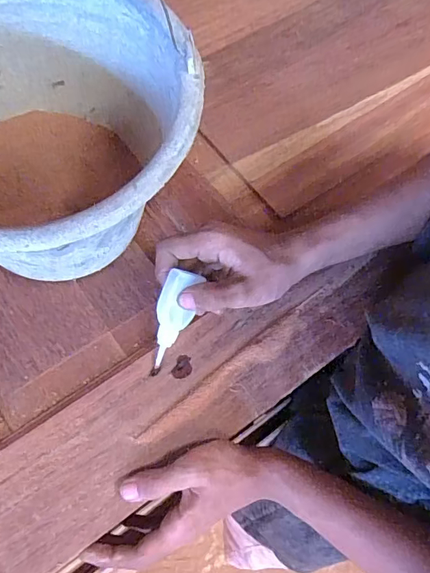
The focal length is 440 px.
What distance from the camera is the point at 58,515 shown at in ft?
1.049

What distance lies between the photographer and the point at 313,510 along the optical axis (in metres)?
0.341

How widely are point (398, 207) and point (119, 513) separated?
331 millimetres

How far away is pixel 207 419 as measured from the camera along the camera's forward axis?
36.2cm

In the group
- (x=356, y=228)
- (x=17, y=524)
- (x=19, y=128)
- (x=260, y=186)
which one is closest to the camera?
(x=17, y=524)

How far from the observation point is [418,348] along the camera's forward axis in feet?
0.984

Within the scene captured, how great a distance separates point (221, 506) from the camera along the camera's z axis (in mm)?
333

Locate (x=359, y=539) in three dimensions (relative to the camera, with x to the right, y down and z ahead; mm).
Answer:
(107, 193, 332)

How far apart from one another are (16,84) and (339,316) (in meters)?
0.371

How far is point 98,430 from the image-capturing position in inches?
13.79

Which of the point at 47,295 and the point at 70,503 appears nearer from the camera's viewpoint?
the point at 70,503

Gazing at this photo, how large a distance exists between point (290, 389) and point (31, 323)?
23.8 cm

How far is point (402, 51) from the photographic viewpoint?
2.001 feet

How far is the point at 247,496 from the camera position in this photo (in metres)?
0.344

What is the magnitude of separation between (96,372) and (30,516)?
0.407 feet

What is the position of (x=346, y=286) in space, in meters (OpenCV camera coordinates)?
(0.121, 0.003, 0.431)

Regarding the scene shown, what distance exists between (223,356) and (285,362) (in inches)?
2.18

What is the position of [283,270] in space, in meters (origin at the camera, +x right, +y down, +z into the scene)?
(0.054, -0.011, 0.369)

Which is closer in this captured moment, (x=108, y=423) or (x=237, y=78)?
(x=108, y=423)

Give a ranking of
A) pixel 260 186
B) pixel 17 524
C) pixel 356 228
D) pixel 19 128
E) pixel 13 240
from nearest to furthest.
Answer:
pixel 13 240 → pixel 17 524 → pixel 356 228 → pixel 19 128 → pixel 260 186

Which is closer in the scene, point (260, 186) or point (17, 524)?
point (17, 524)

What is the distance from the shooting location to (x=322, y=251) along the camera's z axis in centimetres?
38.2

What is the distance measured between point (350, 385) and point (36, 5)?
41.5 centimetres
